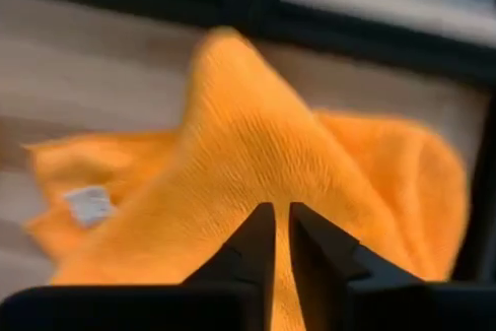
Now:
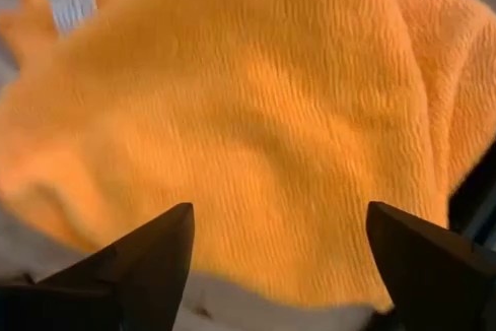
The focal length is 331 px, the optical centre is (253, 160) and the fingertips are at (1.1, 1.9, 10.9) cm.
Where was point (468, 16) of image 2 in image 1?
[405, 141]
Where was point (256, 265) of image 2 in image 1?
out of view
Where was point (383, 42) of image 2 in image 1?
[342, 187]
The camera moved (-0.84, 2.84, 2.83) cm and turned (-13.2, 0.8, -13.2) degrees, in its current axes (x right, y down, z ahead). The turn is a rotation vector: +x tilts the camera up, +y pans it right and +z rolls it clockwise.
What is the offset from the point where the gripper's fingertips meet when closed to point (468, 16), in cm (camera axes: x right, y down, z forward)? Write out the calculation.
In image 1: (405, 141)
Lens distortion: small
With the camera's turn undone = (405, 141) rotated by (13.2, -0.8, 13.2) degrees = (413, 99)
Shift in y = 99 − 16 = 83 px
Pixels from centre = 99 − 160 = -61 px
Depth = (focal length × move down − pixels from centre × move ahead) / shift = (331 × 2.84 − (-61) × 2.83) / 83 = (940.04 − (-172.63)) / 83 = 1112.67 / 83 = 13.4 cm
Right of the camera = (x − centre x) × depth / focal length = (468 − 253) × 13.4 / 331 = 8.7 cm
Down from the camera = (y − centre y) × depth / focal length = (16 − 160) × 13.4 / 331 = -5.8 cm
Offset = (right, down, depth) − fingertips = (8.7, -5.8, 13.4) − (1.1, 1.9, 10.9) = (7.6, -7.7, 2.5) cm
Would the fingertips close on that exact spot? no
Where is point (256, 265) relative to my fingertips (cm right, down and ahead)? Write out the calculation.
In image 1: out of view, so can't triangulate
Estimated depth ≈ 15.2 cm
Right of the camera = (x − centre x) × depth / focal length = (256 − 253) × 15.2 / 331 = 0.1 cm
Down from the camera = (y − centre y) × depth / focal length = (265 − 160) × 15.2 / 331 = 4.8 cm
Offset = (right, down, depth) − fingertips = (0.1, 4.8, 15.2) − (1.1, 1.9, 10.9) = (-1.0, 2.9, 4.3) cm
Would the fingertips close on that exact spot? no
